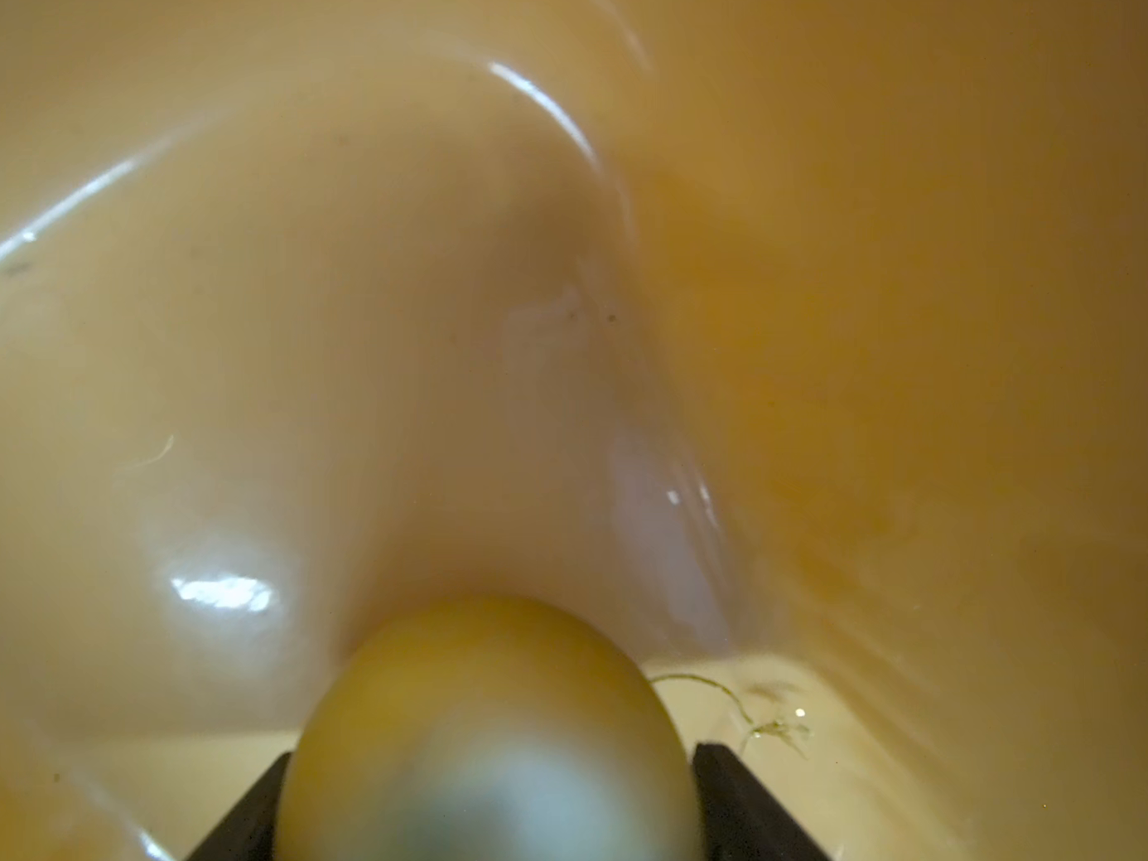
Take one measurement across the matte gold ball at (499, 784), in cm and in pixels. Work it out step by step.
True size ≈ 5.6 cm
Edge pixels: (284, 784), (692, 784)
Size in the image = 692 − 284 = 408 px
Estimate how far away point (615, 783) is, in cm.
7.1
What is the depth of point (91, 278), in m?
0.079
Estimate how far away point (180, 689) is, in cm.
10.2
